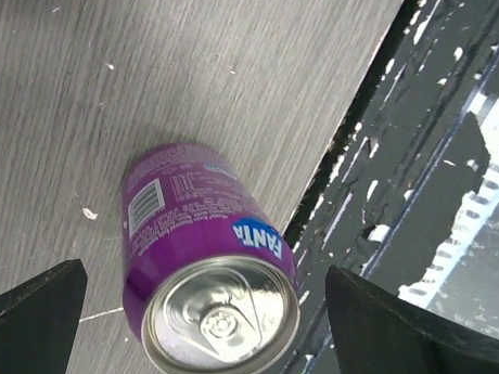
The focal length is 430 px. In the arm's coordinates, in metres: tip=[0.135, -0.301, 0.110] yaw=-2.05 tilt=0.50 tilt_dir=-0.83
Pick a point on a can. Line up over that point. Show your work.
Can: at (212, 307)
Where the gripper would land: (204, 271)
Gap right in the picture ≈ 0.000 m
Gap up in the picture ≈ -0.004 m
Picture right, in the arm's axes = (cos(yaw), sin(yaw)) = (cos(-2.05), sin(-2.05)) = (-0.461, -0.887)
Picture up, in the arm's axes = (-sin(yaw), cos(yaw)) = (0.887, -0.461)
Move = gap right × picture right + gap up × picture up = 0.000 × (-0.461, -0.887) + (-0.004) × (0.887, -0.461) = (-0.004, 0.002) m
New position = tip + move = (0.135, -0.301) + (-0.004, 0.002) = (0.131, -0.299) m
Length of the move = √((-0.004)² + 0.002²) = 0.004 m
Lined up before moving (within 0.02 m)? 0.004 < 0.02, so yes
